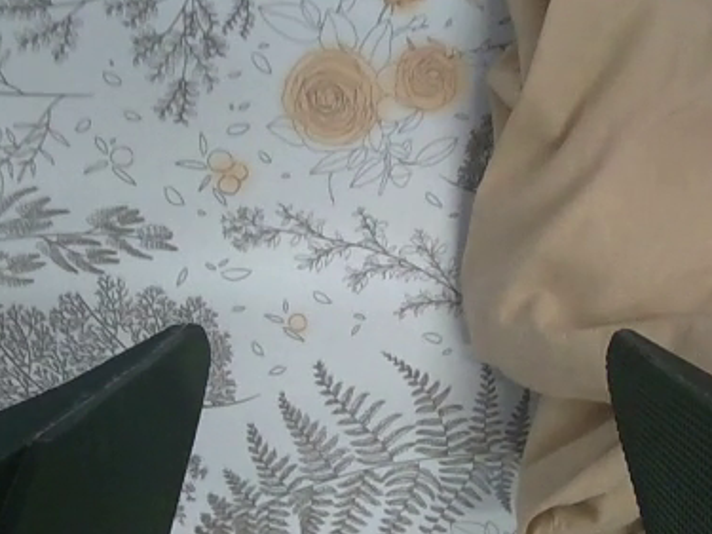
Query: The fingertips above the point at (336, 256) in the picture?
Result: No.
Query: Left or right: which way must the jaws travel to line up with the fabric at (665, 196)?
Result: Right.
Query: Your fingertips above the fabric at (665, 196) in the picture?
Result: No.
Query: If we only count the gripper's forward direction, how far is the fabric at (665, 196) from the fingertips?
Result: 4.7 inches.
